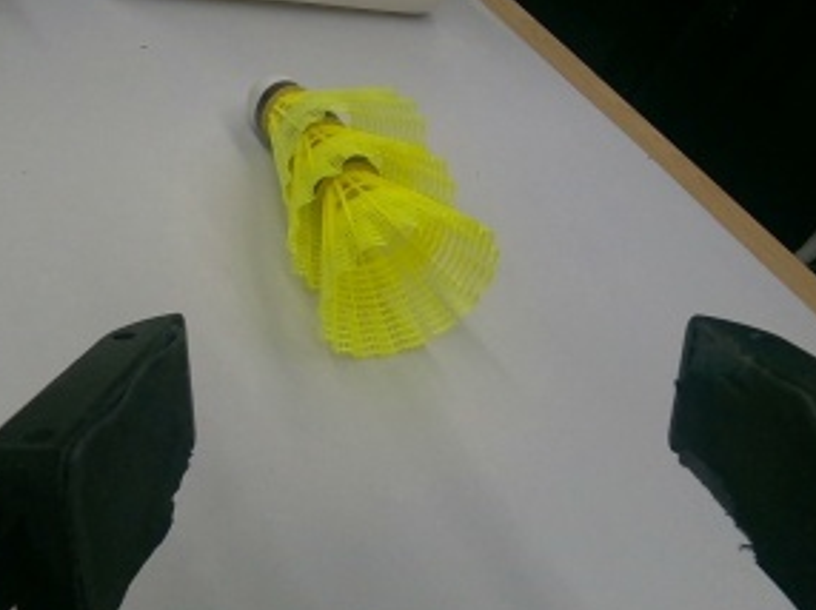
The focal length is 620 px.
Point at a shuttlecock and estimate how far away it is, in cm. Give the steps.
Position in the image: (395, 257)
Edges: (327, 92), (429, 336)
Apparent size = √((429 - 327)² + (336 - 92)²) = 264 px
Physical size ≈ 9.8 cm
Distance = focal length · physical size / apparent size = 620 · 9.8 / 264 = 23.0 cm
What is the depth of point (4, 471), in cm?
6.2
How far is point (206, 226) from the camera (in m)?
0.23
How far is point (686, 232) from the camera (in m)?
0.37
